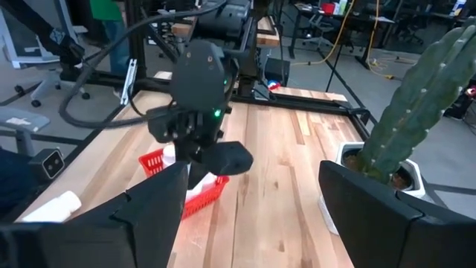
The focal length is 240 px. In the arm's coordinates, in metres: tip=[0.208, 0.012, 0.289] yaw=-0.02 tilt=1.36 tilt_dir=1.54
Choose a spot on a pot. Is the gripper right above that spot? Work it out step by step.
Pot: at (417, 183)
Spot straight below the gripper: below the picture
Gap right in the picture ≈ 0.281 m
Gap up in the picture ≈ 0.188 m
Picture right, in the arm's axes = (cos(yaw), sin(yaw)) = (cos(-0.02), sin(-0.02)) = (1.000, -0.020)
Picture up, in the arm's axes = (-sin(yaw), cos(yaw)) = (0.020, 1.000)
Move = gap right × picture right + gap up × picture up = 0.281 × (1.000, -0.020) + 0.188 × (0.020, 1.000) = (0.285, 0.182) m
New position = tip + move = (0.208, 0.012) + (0.285, 0.182) = (0.493, 0.194) m
Length of the move = √(0.285² + 0.182²) = 0.338 m
Lined up (within 0.02 m)? 0.338 ≥ 0.02, so no
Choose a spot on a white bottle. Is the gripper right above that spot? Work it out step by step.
White bottle: at (55, 211)
Spot straight below the gripper: below the picture
Gap right in the picture ≈ -0.281 m
Gap up in the picture ≈ 0.169 m
Picture right, in the arm's axes = (cos(yaw), sin(yaw)) = (cos(-0.02), sin(-0.02)) = (1.000, -0.020)
Picture up, in the arm's axes = (-sin(yaw), cos(yaw)) = (0.020, 1.000)
Move = gap right × picture right + gap up × picture up = -0.281 × (1.000, -0.020) + 0.169 × (0.020, 1.000) = (-0.278, 0.175) m
New position = tip + move = (0.208, 0.012) + (-0.278, 0.175) = (-0.070, 0.187) m
Length of the move = √((-0.278)² + 0.175²) = 0.328 m
Lined up (within 0.02 m)? 0.328 ≥ 0.02, so no
